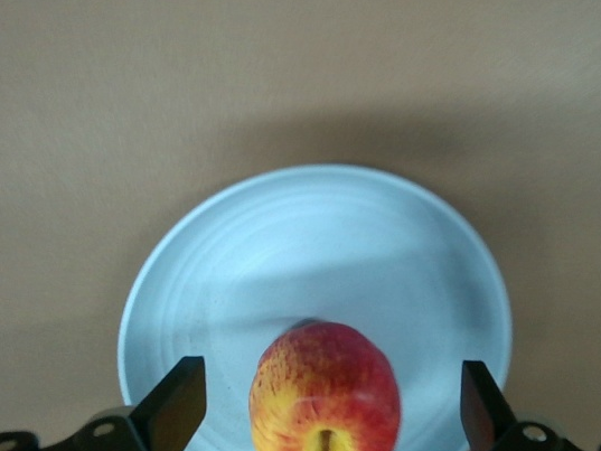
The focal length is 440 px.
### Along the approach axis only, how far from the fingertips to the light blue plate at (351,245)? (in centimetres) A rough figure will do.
Looks like 7 centimetres.

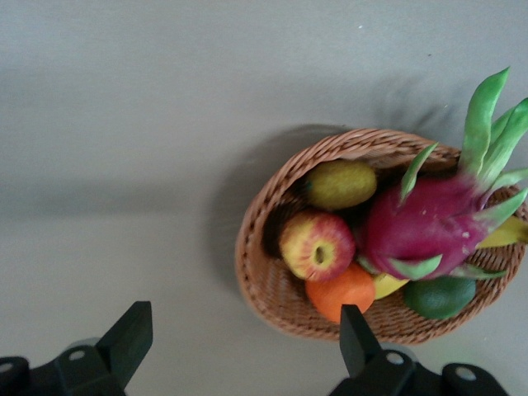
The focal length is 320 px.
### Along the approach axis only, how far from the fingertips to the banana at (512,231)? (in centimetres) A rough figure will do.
Looks like 16 centimetres.

